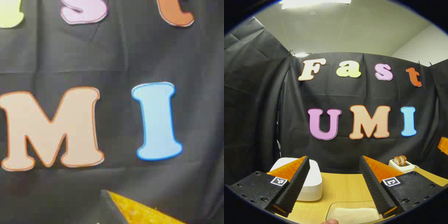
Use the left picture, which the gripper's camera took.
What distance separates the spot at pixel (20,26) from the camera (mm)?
827 mm
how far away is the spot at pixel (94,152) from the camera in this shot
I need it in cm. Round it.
79 cm
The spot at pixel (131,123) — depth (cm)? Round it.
84 cm
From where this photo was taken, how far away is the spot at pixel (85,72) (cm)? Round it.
84 cm
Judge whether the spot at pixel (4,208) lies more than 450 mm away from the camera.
yep
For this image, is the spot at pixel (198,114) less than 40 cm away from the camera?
nope
